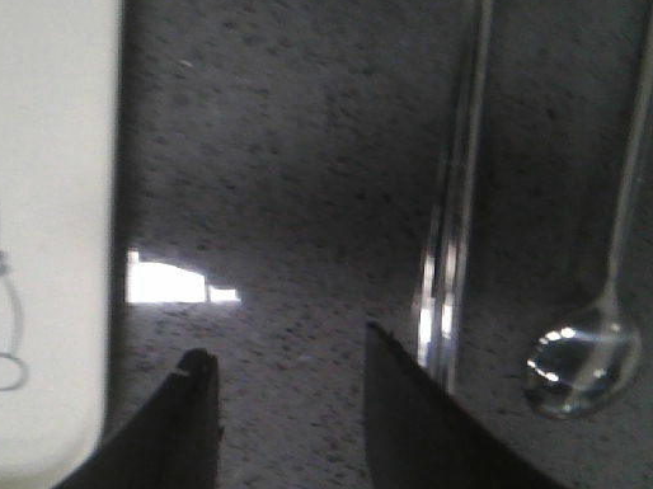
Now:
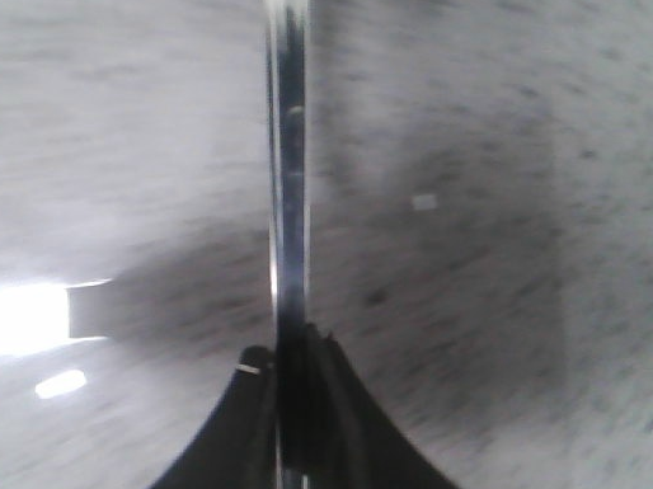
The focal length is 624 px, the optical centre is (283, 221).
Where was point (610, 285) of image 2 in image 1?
out of view
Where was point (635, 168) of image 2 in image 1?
out of view
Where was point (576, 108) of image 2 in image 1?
out of view
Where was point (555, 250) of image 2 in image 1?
out of view
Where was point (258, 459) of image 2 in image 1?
on the gripper
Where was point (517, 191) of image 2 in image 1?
out of view
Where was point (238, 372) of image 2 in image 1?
on the gripper
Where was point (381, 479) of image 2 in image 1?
on the gripper
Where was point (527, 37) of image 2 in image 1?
out of view
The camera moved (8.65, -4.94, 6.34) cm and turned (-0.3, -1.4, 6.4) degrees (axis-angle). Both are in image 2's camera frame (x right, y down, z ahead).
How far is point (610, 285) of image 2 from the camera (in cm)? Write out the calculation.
Same point in image 1: out of view, so can't triangulate
Estimated depth ≈ 14.7 cm
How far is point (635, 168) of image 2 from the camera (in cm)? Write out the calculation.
Same point in image 1: out of view, so can't triangulate
Estimated depth ≈ 14.3 cm
